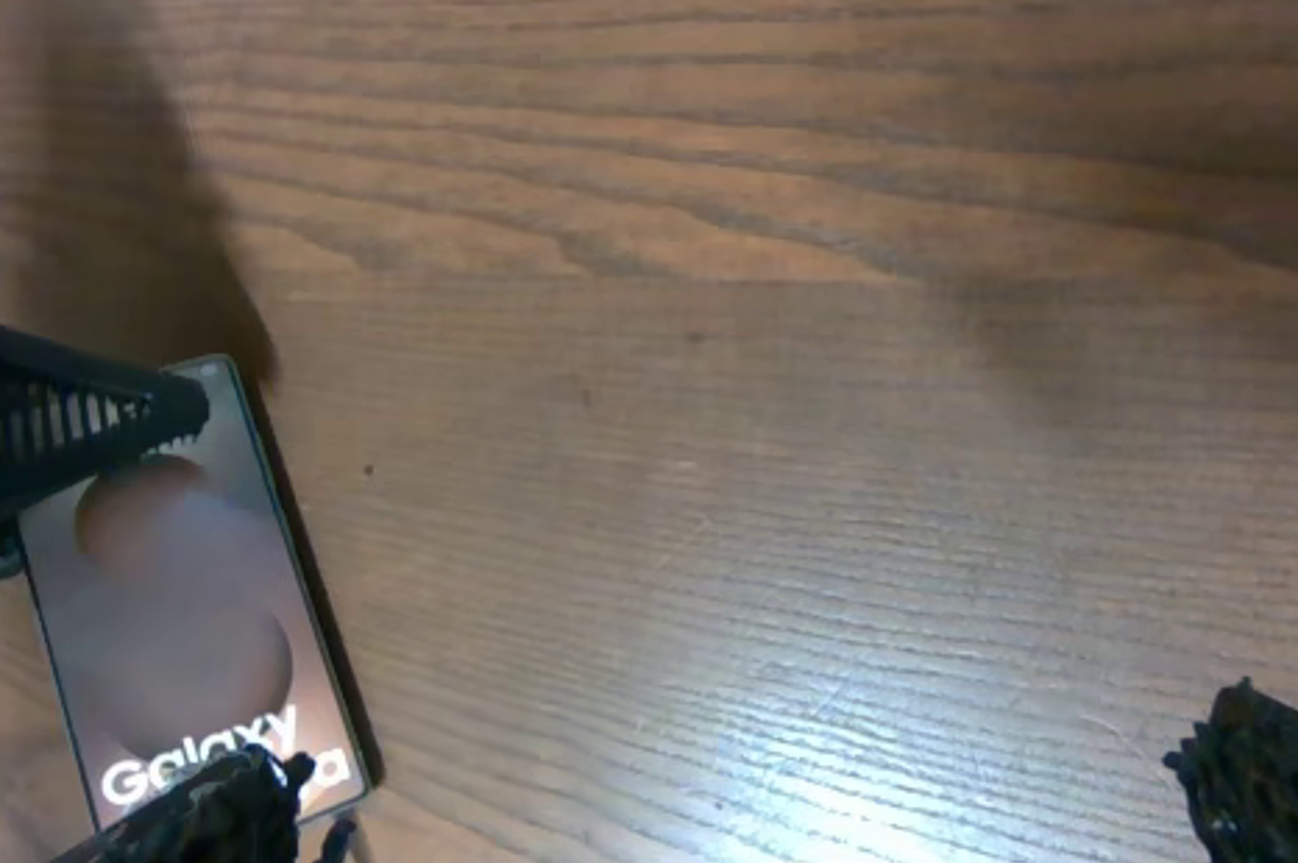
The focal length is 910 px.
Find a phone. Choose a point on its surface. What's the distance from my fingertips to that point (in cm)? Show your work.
Where the fingertips would meet: pixel (708, 803), depth ≈ 9.5 cm
Phone: pixel (171, 591), depth ≈ 29.9 cm
Forward = object depth − fingertip depth = 29.9 − 9.5 = 20.4 cm
Right of the fingertips ≈ -17.9 cm
Down from the fingertips ≈ 0.5 cm
Distance = √(forward² + right² + down²) = √(20.4² + (-17.9)² + 0.5²) = 27.1 cm
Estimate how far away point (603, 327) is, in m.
0.27
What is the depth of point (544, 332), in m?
0.27
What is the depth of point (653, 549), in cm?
25.8
